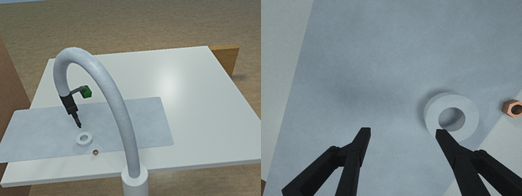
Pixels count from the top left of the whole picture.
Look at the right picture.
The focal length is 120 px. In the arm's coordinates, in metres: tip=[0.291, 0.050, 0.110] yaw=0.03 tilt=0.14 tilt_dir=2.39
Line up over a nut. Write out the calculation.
Nut: pixel (508, 106)
Spot straight below the gripper: (404, 112)
Gap right in the image ≈ 0.127 m
Gap up in the image ≈ 0.018 m
Image right, in the arm's axes = (cos(yaw), sin(yaw)) = (cos(0.03), sin(0.03)) = (1.000, 0.030)
Image up, in the arm's axes = (-sin(yaw), cos(yaw)) = (-0.030, 1.000)
Move = gap right × image right + gap up × image up = 0.127 × (1.000, 0.030) + 0.018 × (-0.030, 1.000) = (0.126, 0.022) m
New position = tip + move = (0.291, 0.050) + (0.126, 0.022) = (0.417, 0.072) m
Distance to move = √(0.126² + 0.022²) = 0.128 m
Already lined up (within 0.02 m)? 0.128 ≥ 0.02, so no
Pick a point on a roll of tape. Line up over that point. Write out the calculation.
Roll of tape: pixel (463, 119)
Spot straight below the gripper: (404, 112)
Gap right in the image ≈ 0.074 m
Gap up in the image ≈ 0.000 m
Image right, in the arm's axes = (cos(yaw), sin(yaw)) = (cos(0.03), sin(0.03)) = (1.000, 0.030)
Image up, in the arm's axes = (-sin(yaw), cos(yaw)) = (-0.030, 1.000)
Move = gap right × image right + gap up × image up = 0.074 × (1.000, 0.030) + 0.000 × (-0.030, 1.000) = (0.074, 0.002) m
New position = tip + move = (0.291, 0.050) + (0.074, 0.002) = (0.365, 0.052) m
Distance to move = √(0.074² + 0.002²) = 0.074 m
Already lined up (within 0.02 m)? 0.074 ≥ 0.02, so no
